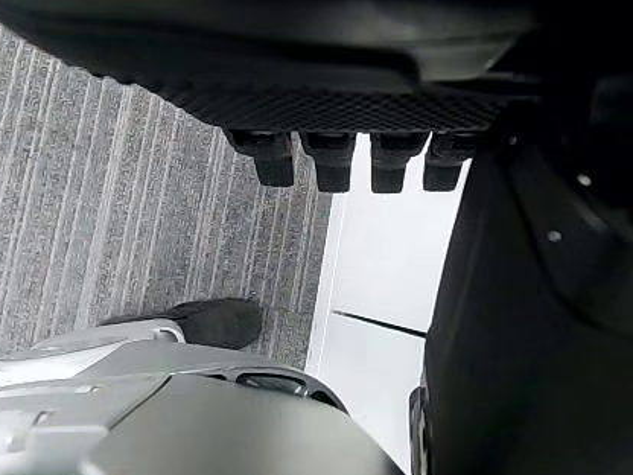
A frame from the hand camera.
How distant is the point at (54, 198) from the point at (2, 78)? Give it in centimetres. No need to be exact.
The actual distance between the point at (2, 78) and the point at (54, 198) is close to 15cm.
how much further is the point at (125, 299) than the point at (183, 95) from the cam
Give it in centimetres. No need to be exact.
Relative to the camera, the point at (125, 299) is deeper than the point at (183, 95) by 52cm.
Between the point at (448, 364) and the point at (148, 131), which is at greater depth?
Between the point at (148, 131) and the point at (448, 364), the one that lies farther from the camera is the point at (148, 131).
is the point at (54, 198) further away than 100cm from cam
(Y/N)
N
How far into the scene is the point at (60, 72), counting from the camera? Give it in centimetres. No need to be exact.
The point at (60, 72) appears at a camera distance of 59cm.
